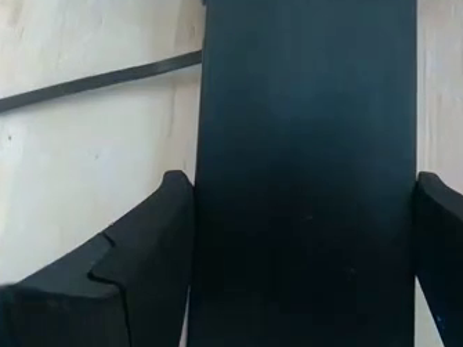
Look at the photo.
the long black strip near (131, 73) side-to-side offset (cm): left 5.9
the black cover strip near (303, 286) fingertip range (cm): 2.5
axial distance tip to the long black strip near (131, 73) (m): 0.061
